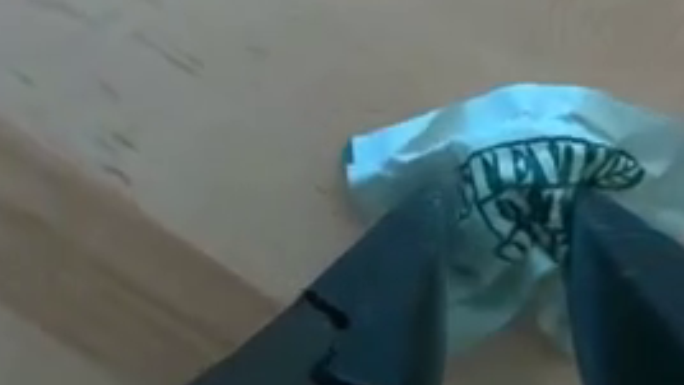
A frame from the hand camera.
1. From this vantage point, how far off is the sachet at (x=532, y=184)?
0.105 m
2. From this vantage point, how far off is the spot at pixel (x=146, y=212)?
0.111 m
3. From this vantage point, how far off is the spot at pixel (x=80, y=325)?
0.111 m
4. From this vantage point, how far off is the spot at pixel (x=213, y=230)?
0.111 m
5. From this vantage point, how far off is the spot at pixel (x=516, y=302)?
0.109 m
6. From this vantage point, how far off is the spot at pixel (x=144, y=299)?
0.111 m
